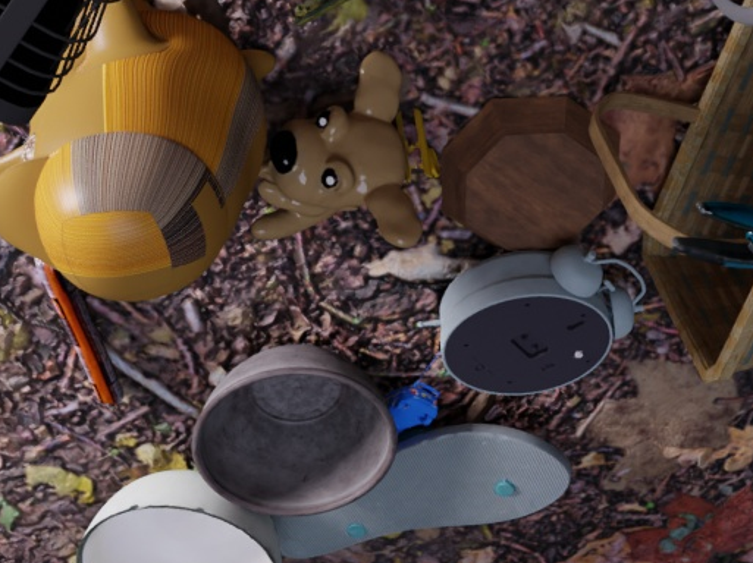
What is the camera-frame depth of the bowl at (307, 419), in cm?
99.0
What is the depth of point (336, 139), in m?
0.817
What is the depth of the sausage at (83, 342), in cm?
95.1
